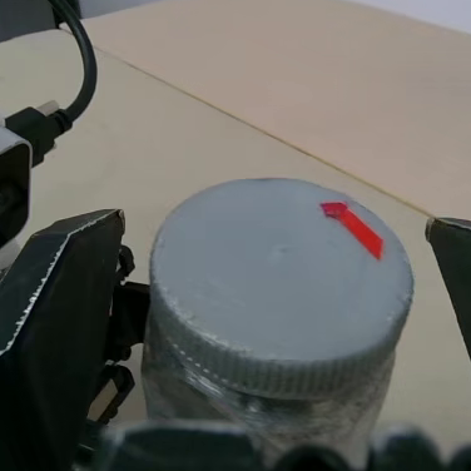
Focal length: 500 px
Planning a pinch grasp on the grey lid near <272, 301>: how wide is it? Probably around 0.047 m.
